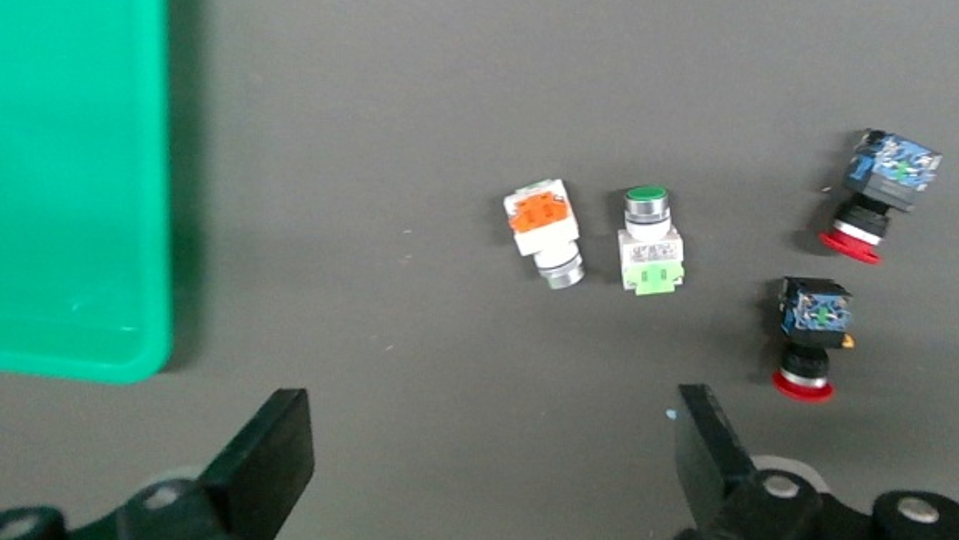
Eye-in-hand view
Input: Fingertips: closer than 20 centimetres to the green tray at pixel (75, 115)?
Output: No.
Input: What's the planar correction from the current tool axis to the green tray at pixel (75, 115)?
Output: Left: 277 millimetres and up: 87 millimetres.
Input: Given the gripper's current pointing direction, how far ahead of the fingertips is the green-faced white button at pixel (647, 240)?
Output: 227 millimetres.
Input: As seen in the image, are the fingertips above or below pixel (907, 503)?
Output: Above.
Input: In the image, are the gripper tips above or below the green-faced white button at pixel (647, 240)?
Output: Below.
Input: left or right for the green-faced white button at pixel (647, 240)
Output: Right.
